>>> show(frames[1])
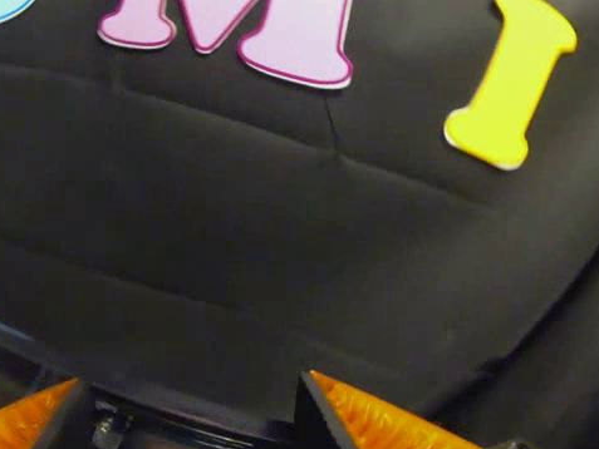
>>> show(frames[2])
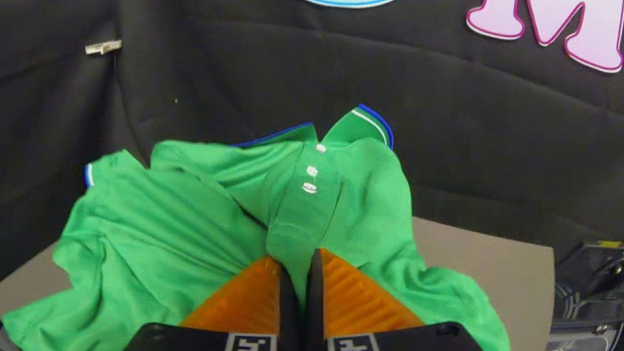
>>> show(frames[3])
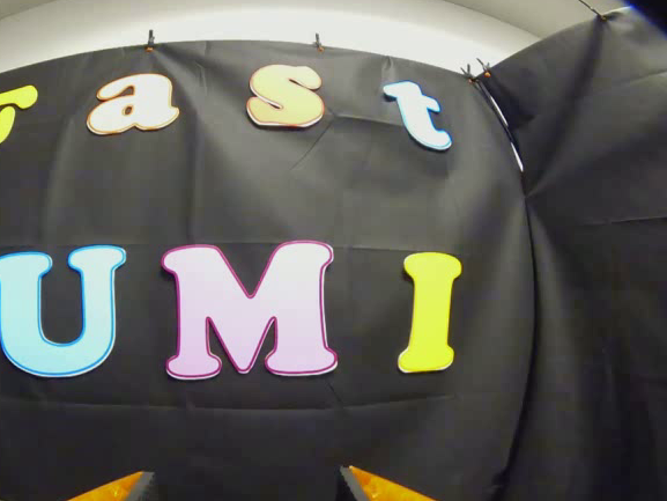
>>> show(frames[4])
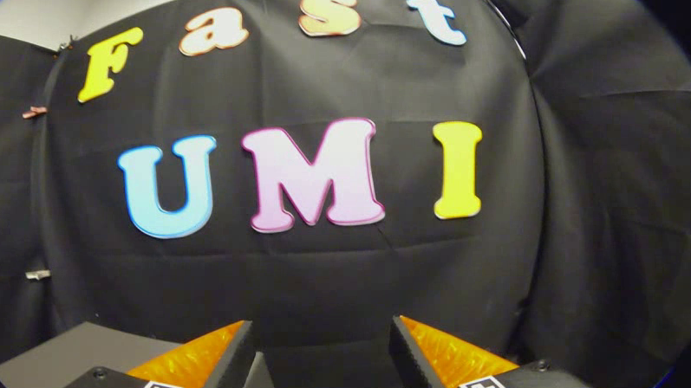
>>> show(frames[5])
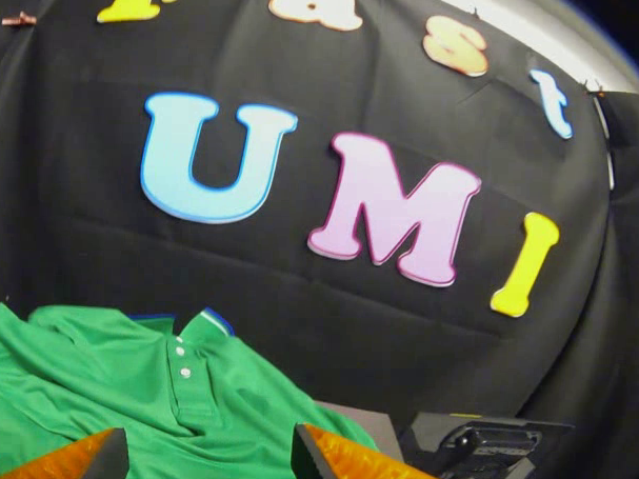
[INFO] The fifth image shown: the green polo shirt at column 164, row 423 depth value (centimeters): 16.2
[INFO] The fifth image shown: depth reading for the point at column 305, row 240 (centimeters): 76.1
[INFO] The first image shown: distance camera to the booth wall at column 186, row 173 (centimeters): 58.4
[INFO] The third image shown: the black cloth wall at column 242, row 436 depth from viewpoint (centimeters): 68.9
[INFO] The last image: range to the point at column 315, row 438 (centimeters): 11.8
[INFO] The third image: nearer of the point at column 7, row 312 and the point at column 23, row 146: point at column 7, row 312
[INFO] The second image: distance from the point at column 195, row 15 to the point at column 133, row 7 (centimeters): 20.7
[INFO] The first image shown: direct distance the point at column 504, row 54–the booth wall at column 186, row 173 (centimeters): 53.7
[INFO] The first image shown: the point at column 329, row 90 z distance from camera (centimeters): 54.0
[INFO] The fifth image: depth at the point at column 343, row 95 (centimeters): 75.5
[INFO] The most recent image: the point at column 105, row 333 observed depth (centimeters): 23.8
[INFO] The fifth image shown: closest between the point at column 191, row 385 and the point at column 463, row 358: point at column 191, row 385
